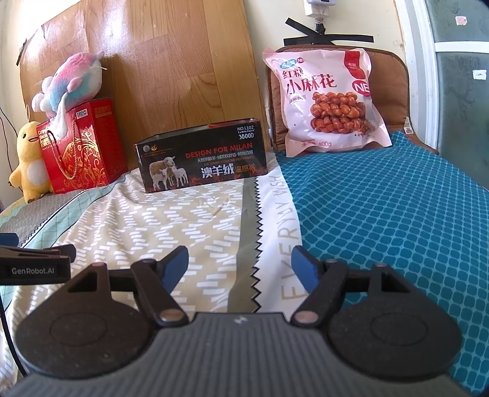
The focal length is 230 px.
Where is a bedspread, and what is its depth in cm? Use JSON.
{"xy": [183, 220], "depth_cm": 25.6}
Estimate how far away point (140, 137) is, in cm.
52.8
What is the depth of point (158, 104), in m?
0.49
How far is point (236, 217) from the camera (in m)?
0.24
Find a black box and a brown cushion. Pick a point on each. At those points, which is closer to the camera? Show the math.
Black box: pixel (203, 159), depth ≈ 34.3 cm
Brown cushion: pixel (394, 92), depth ≈ 43.4 cm
Depths: 34.3 < 43.4
Answer: black box
